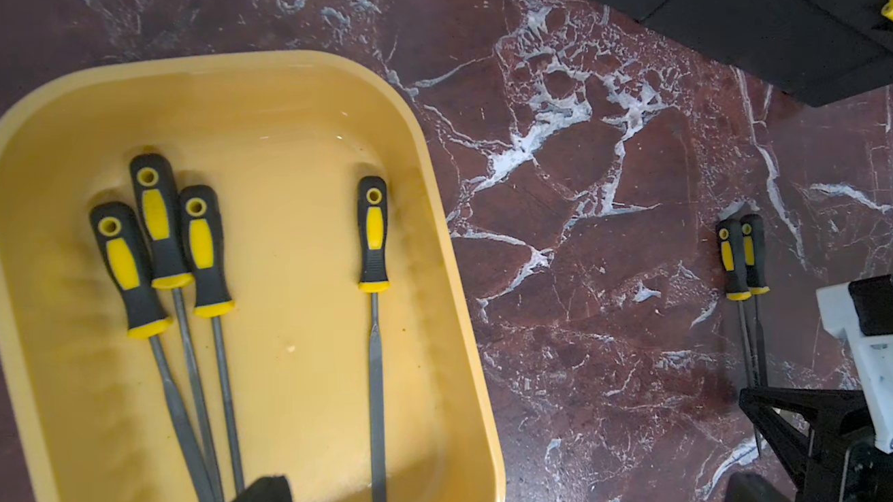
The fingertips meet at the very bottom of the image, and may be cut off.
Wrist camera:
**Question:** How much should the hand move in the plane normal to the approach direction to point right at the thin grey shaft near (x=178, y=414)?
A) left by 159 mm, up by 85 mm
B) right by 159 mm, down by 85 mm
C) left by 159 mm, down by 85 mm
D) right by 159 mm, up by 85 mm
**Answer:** C) left by 159 mm, down by 85 mm

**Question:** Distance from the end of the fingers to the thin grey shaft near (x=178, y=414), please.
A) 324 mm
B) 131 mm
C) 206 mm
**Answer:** C) 206 mm

